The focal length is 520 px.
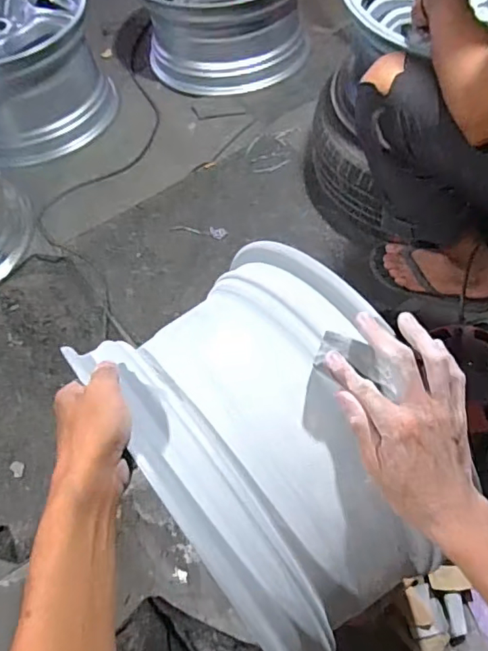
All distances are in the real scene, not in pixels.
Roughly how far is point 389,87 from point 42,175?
2.962ft

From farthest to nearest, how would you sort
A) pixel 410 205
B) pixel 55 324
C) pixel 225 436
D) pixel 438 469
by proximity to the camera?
1. pixel 55 324
2. pixel 410 205
3. pixel 225 436
4. pixel 438 469

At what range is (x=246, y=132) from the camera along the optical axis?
52.11 inches

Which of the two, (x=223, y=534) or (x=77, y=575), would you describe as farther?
(x=223, y=534)

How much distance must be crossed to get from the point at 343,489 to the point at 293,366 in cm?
11.5

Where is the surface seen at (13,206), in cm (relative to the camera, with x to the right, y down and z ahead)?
(-49.0, -24.5, 122.4)

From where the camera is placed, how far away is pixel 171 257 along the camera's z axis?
3.687 ft

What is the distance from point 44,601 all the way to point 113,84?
1.47 metres

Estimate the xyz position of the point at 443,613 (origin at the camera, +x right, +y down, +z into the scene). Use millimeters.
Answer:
(280, 405, 662)

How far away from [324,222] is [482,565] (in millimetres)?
897

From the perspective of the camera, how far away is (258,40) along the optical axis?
140.6cm

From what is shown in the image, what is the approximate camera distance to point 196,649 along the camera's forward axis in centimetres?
68.0

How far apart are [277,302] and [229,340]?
2.26 inches

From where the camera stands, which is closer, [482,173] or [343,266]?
[482,173]

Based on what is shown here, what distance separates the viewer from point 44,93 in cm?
138.2

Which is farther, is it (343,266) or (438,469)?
(343,266)

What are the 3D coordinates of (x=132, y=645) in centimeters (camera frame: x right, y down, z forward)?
(-15.5, 44.4, 68.6)

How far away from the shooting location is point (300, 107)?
52.88 inches

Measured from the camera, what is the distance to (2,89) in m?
1.32

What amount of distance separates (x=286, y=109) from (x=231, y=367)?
41.37 inches

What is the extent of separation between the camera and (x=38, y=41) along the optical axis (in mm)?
1312

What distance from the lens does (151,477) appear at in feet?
1.24

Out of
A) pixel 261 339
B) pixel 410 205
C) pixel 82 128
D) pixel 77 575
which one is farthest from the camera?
pixel 82 128
